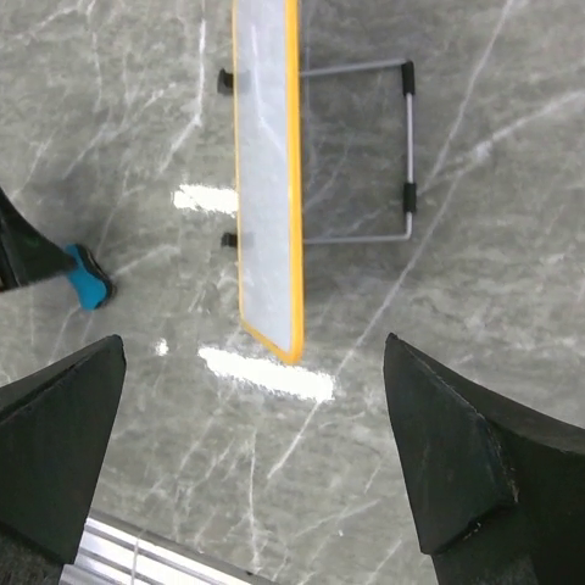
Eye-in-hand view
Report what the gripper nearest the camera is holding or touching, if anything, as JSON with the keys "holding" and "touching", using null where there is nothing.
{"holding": null, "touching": null}
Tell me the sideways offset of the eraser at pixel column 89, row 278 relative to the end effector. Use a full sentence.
The lateral move that lines the hand up with the eraser at pixel column 89, row 278 is 7.2 in to the left.
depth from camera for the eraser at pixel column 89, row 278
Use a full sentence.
The estimated depth of the eraser at pixel column 89, row 278 from the camera is 19.8 in.
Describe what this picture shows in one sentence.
Two dark gripper fingers reach over a grey marbled surface where a white board with a yellow frame stands on a metal wire support, while another dark, pointed tip at the left meets a small blue and black object.
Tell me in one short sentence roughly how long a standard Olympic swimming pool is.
An Olympic swimming pool is 50 metres long.
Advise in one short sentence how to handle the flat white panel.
Grip it by its yellow edge and keep it steady so that its wire stand doesn't tip over.
